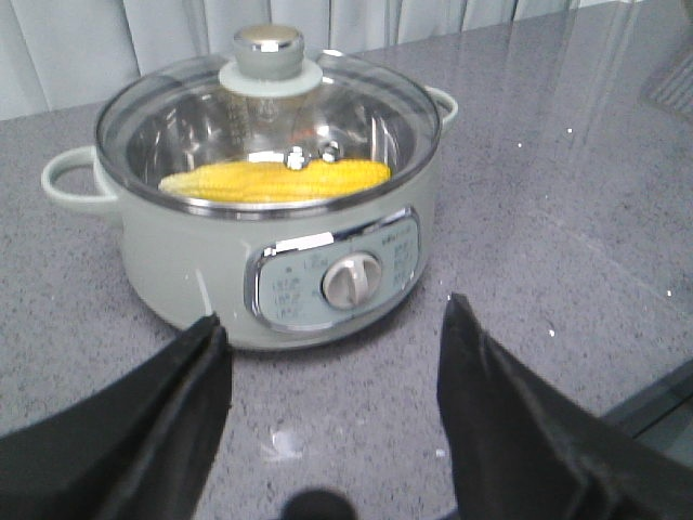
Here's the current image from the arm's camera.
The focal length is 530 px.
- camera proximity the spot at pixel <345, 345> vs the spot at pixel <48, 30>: The spot at pixel <345, 345>.
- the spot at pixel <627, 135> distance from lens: 0.64 metres.
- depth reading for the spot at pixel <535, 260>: 0.47 metres.
